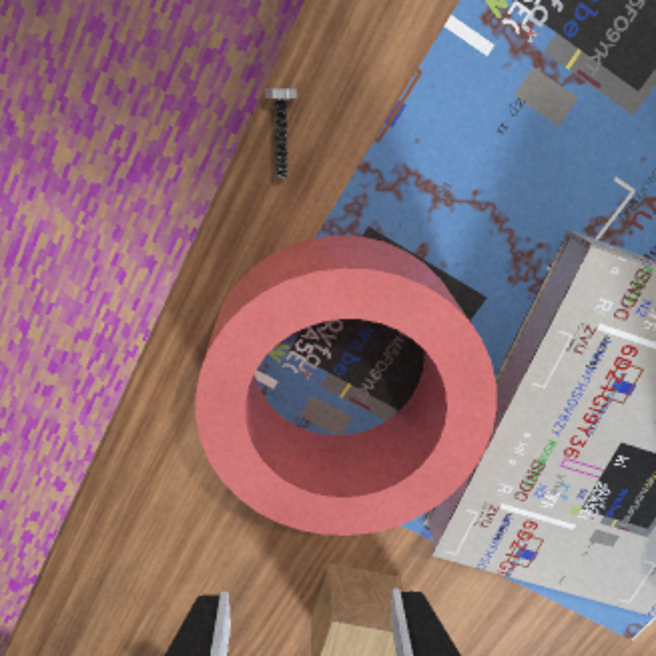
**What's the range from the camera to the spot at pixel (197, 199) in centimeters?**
115.1 centimeters

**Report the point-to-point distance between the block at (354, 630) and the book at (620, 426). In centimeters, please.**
14.9 centimeters

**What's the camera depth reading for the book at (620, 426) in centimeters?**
28.5 centimeters

